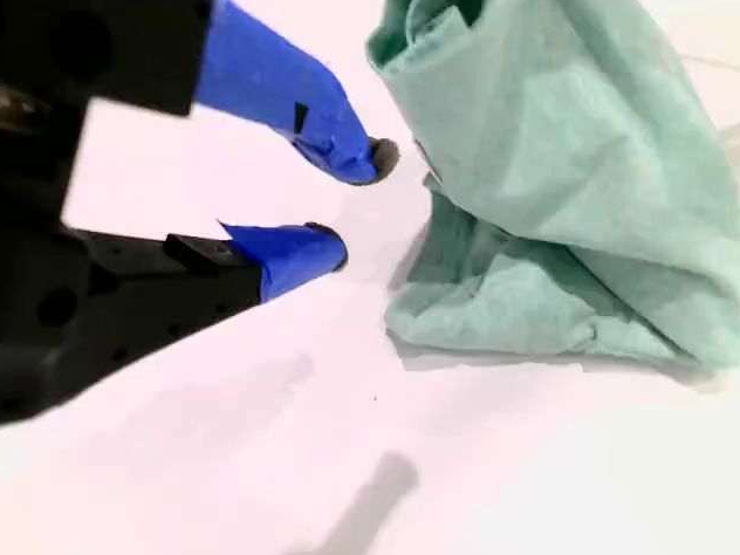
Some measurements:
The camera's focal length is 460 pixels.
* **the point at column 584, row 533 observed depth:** 0.113 m
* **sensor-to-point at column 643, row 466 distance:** 0.115 m
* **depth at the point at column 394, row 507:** 0.140 m
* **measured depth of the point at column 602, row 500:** 0.115 m
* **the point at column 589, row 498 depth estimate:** 0.117 m
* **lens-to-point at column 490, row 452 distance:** 0.135 m
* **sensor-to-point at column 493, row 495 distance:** 0.128 m
